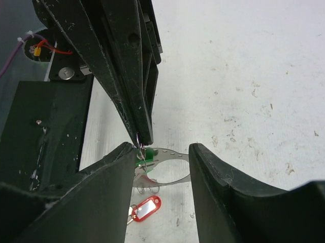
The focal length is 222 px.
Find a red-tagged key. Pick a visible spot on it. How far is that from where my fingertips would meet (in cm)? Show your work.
Where the fingertips would meet: at (161, 148), depth ≈ 14.9 cm
Red-tagged key: at (146, 208), depth ≈ 33.0 cm
Ahead = object depth − fingertip depth = 33.0 − 14.9 = 18.1 cm
Right of the fingertips ≈ -2.5 cm
Down from the fingertips ≈ 11.3 cm
Distance = √(ahead² + right² + down²) = √(18.1² + (-2.5)² + 11.3²) = 21.5 cm
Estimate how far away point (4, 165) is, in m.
0.346
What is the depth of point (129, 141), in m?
0.377
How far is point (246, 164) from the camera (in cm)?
37.1
